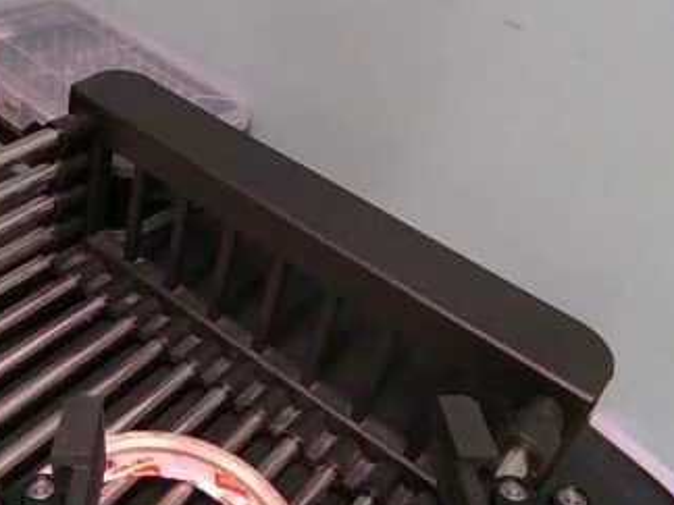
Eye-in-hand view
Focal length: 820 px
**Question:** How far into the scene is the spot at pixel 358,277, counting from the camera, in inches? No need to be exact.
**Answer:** 11 inches

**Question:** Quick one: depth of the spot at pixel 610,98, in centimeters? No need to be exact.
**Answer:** 30 centimeters

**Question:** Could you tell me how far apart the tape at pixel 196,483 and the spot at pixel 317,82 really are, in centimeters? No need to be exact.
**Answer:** 19 centimeters

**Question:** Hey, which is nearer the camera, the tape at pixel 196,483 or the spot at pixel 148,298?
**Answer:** the tape at pixel 196,483

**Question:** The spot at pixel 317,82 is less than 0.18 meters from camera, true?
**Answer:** nope

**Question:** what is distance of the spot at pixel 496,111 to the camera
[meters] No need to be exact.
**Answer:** 0.33 meters

